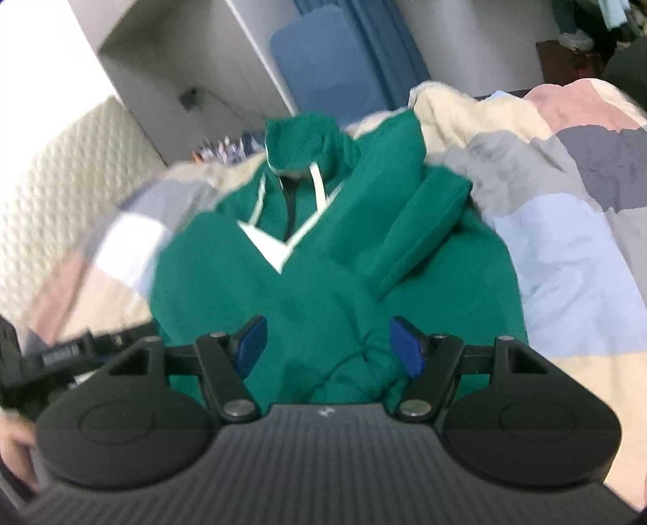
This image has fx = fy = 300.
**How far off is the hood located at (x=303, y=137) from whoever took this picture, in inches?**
Around 23.0 inches

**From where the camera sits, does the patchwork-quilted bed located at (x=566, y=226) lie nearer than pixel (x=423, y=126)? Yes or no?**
Yes

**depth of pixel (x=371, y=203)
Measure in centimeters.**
Around 29.3 centimeters

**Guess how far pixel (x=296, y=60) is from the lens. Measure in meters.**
Around 1.132 meters

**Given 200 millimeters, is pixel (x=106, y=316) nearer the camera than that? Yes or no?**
No

